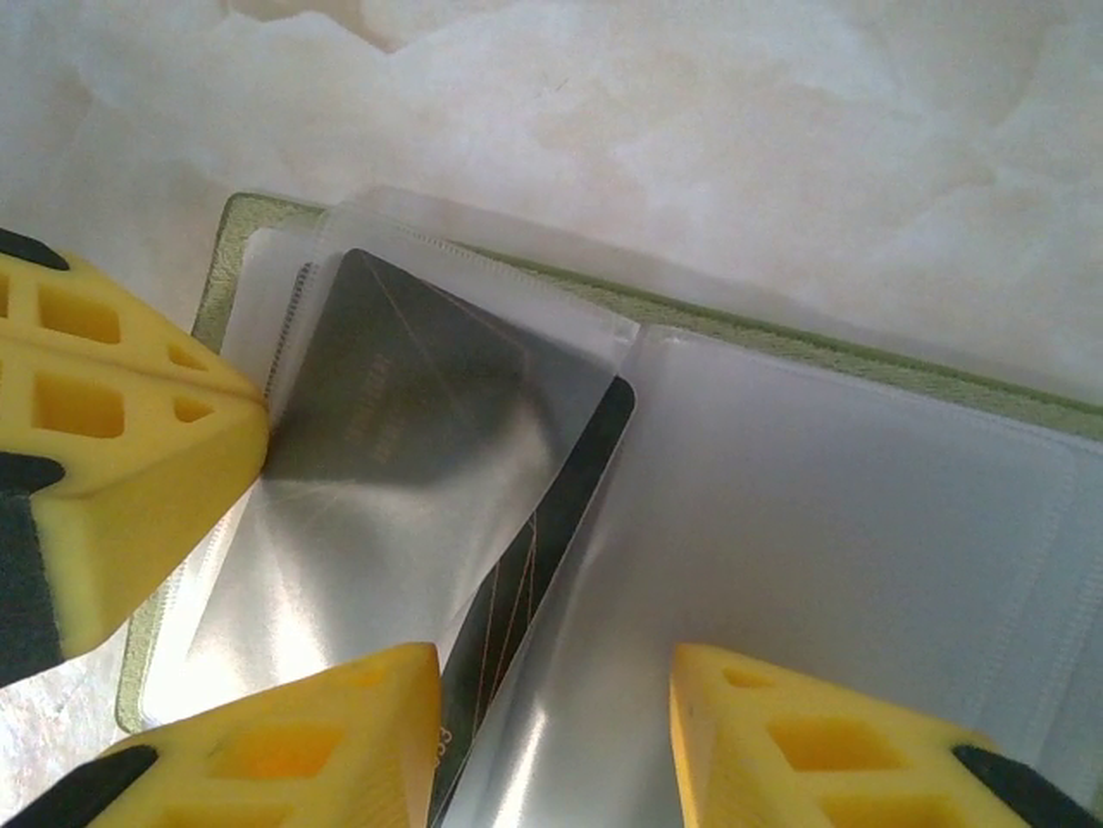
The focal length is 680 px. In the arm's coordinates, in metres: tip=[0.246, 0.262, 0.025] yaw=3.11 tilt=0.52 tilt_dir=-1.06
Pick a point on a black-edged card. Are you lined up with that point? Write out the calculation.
Black-edged card: at (548, 520)
Where the gripper would land: (580, 645)
Error right in the picture ≈ -0.004 m
Error up in the picture ≈ 0.020 m
Picture right, in the arm's axes = (cos(yaw), sin(yaw)) = (cos(3.11), sin(3.11)) = (-1.000, 0.032)
Picture up, in the arm's axes = (-sin(yaw), cos(yaw)) = (-0.032, -1.000)
Move = error right · picture right + error up · picture up = -0.004 · (-1.000, 0.032) + 0.020 · (-0.032, -1.000) = (0.003, -0.020) m
Target = tip + move = (0.246, 0.262) + (0.003, -0.020) = (0.249, 0.242) m
Distance to move = √(0.003² + (-0.020)²) = 0.02022 m
Lined up (within 0.02 m)? 0.02022 ≥ 0.02, so no
